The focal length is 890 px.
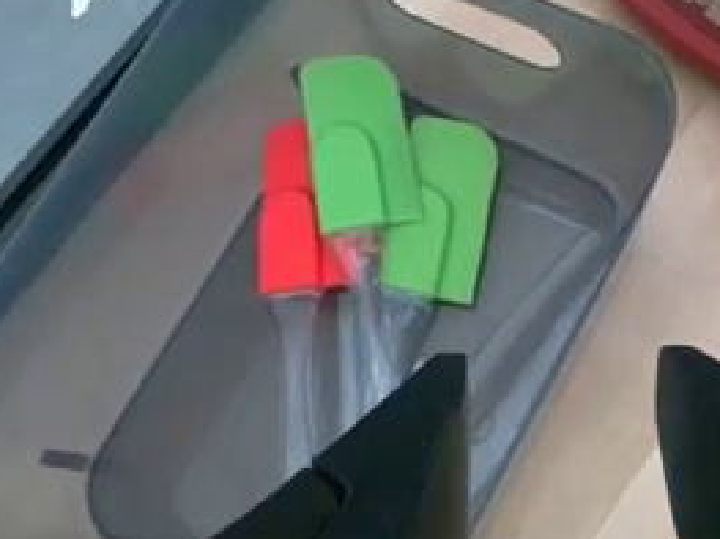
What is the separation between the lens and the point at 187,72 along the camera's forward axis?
32.4cm

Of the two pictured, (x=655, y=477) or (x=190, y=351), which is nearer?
(x=655, y=477)

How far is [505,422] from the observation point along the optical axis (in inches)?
10.47

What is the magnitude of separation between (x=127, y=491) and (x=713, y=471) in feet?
0.792

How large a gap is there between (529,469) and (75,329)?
0.161 m

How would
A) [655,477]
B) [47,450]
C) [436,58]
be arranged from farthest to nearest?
[47,450] > [436,58] > [655,477]

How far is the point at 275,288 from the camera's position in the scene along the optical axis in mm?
278

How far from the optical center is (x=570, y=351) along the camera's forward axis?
26.7 centimetres

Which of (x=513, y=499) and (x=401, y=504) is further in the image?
(x=513, y=499)

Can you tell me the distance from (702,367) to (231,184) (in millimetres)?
239

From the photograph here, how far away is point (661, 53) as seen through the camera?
285mm

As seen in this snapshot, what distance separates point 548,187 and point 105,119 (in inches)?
5.92

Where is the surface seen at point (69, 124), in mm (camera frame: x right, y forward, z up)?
(-99, 319, 51)

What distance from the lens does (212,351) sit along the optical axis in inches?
11.80

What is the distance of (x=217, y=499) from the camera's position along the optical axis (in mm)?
285

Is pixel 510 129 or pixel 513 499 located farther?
pixel 510 129

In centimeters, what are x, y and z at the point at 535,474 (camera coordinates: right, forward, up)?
(5.2, 26.1, -6.1)

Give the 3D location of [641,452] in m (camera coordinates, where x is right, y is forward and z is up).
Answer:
(0.082, 0.253, -0.054)

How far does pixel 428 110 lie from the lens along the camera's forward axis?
30.0 cm

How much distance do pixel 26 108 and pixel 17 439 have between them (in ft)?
4.002

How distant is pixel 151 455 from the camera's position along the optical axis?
0.296 m

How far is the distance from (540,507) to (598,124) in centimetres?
12.4

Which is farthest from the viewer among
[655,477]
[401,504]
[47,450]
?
[47,450]
